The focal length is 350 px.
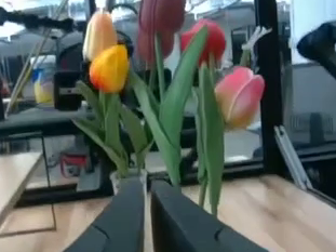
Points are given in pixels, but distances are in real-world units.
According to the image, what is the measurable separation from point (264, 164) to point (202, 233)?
79.0cm

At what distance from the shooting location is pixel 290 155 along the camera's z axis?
0.767m

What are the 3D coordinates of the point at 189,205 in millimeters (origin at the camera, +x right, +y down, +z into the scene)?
(5, 19, 87)

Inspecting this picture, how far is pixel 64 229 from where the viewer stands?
0.599 meters

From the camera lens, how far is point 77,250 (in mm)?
62

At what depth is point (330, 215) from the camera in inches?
24.00

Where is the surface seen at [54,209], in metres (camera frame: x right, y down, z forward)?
(-0.233, 0.171, 0.688)

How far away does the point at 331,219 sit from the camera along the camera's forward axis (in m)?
0.597

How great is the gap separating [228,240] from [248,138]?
2.477ft

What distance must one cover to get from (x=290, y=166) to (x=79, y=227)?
0.449 m

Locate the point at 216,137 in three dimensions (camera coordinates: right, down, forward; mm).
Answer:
(34, 9, 263)

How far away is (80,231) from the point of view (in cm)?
59.4

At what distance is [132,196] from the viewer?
0.298 feet

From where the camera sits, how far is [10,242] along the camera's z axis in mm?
564

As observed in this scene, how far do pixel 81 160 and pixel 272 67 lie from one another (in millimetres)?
467

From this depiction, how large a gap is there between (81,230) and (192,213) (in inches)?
22.23

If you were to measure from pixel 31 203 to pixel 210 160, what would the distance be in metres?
0.578

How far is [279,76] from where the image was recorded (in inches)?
31.04
